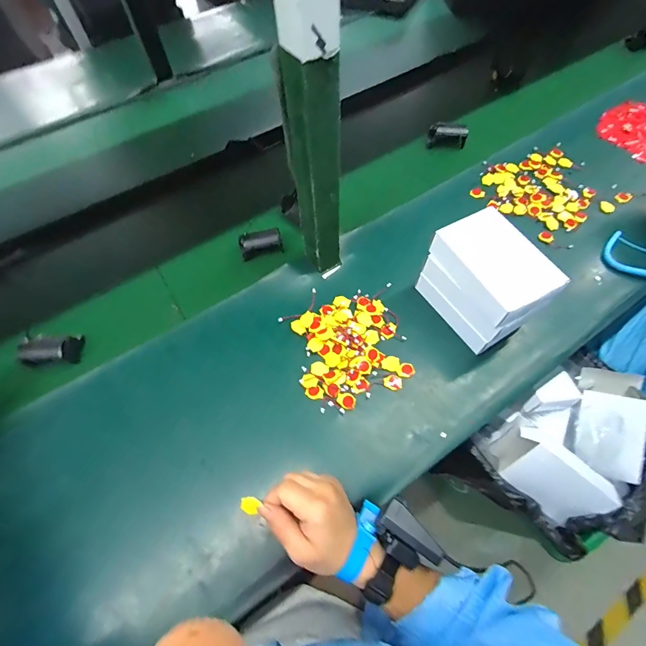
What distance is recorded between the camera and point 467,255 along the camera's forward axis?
44.5cm

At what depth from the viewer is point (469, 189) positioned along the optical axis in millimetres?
654

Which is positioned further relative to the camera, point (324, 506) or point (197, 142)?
point (197, 142)

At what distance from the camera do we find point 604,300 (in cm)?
54.1

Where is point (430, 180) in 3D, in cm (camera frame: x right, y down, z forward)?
(21.9, -29.2, 73.1)

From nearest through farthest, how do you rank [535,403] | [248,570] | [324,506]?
[324,506] < [248,570] < [535,403]

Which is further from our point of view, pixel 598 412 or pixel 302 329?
pixel 598 412

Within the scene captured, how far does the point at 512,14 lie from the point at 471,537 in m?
1.498

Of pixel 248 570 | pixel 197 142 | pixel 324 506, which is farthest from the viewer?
pixel 197 142

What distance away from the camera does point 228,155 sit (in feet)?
2.423

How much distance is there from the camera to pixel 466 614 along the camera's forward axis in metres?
0.331

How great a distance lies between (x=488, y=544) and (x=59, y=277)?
3.996 ft

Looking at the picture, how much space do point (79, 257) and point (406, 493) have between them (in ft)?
3.513

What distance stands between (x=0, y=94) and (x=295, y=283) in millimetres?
1198

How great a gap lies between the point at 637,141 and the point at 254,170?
782 mm

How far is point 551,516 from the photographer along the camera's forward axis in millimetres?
595

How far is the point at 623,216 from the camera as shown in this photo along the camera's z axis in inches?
24.81

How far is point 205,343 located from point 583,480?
635mm

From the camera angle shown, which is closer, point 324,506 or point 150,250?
point 324,506

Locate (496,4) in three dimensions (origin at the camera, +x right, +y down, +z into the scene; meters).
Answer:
(0.497, -0.913, 1.026)

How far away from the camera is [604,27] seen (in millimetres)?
1177

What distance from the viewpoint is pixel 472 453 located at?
592 mm

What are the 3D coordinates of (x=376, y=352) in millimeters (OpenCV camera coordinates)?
(74, 41, 496)
